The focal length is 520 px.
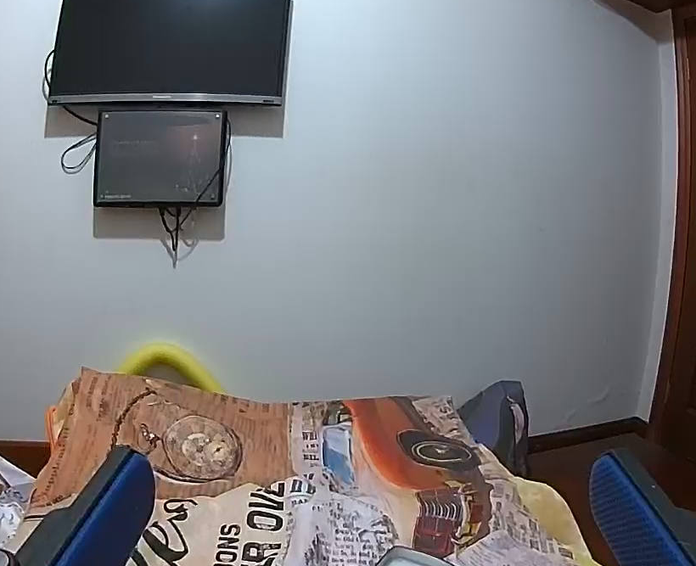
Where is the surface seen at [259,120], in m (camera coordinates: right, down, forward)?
(-0.278, -0.508, 1.560)

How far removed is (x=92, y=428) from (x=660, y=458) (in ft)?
7.14

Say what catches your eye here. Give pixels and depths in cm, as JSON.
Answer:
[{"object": "wall TV", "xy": [173, 39], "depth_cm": 138.6}]

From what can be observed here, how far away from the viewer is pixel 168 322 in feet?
5.12

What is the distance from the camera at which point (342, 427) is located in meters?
0.98

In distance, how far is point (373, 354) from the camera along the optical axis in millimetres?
1760

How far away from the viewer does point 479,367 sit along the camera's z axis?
1.89m

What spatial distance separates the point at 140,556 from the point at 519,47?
1.96 m

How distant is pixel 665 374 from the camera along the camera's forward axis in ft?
6.66

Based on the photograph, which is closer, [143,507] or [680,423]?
[143,507]

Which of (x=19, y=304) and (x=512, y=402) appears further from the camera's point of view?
(x=512, y=402)

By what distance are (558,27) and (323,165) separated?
44.96 inches

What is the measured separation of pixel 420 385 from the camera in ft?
5.99

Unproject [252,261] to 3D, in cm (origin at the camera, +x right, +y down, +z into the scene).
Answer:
(-29.7, -6.7, 161.0)

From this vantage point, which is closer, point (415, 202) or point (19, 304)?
point (19, 304)

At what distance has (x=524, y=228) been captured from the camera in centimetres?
186.1

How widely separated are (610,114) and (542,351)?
1042 mm

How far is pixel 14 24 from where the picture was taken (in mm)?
1291
